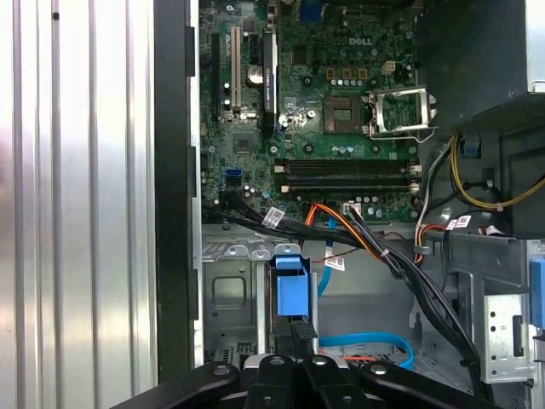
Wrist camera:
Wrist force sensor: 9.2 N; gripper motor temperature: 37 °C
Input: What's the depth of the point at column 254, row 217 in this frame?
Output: 12.0 in.
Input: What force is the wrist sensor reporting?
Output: The wrist force sensor is reporting 9.2 N.
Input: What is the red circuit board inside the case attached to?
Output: The circuit board is actually green, and it is mounted inside the metal computer case.
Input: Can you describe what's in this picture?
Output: It is a top-down view into an open desktop computer with a green Dell board, bundles of cables, metal brackets with blue plastic parts, and a black gripper at the bottom edge.
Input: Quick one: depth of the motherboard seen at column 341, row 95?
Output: 14.7 in.
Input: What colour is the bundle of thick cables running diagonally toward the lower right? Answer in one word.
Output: Black
